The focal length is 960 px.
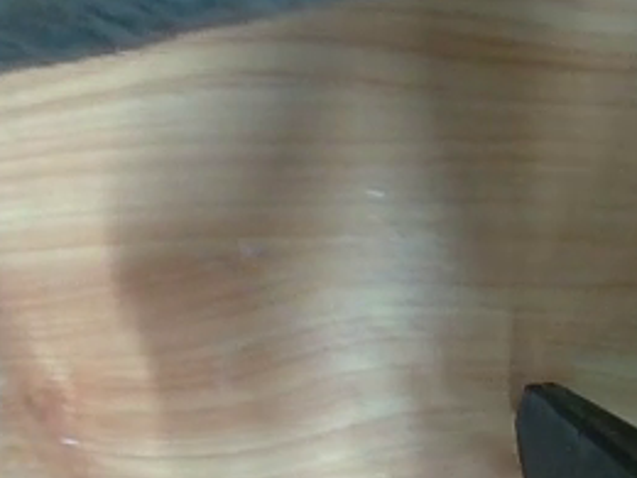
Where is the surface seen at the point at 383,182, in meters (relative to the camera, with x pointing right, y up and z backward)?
(0.010, 0.009, -0.154)

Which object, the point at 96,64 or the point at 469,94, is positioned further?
the point at 96,64

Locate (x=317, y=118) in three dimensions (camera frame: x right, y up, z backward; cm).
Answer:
(0.0, 1.9, -15.5)

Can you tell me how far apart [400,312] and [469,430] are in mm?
23

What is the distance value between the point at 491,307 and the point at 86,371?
8.0 cm

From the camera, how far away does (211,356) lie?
0.173 meters

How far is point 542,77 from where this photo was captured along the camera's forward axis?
142mm

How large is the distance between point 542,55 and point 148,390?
0.093 m

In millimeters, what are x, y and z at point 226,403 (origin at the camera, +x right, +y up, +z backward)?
(-17, -30, -174)

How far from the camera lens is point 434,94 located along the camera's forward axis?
0.148 metres

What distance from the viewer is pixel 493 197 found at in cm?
14.8

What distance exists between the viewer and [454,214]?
0.151 m

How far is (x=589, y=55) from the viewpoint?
0.139 metres

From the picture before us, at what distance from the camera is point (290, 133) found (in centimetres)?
15.8

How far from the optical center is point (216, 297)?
0.170 metres

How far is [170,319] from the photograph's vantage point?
0.572 ft

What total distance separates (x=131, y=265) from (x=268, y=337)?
0.096 ft

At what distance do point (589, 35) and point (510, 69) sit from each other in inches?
0.46
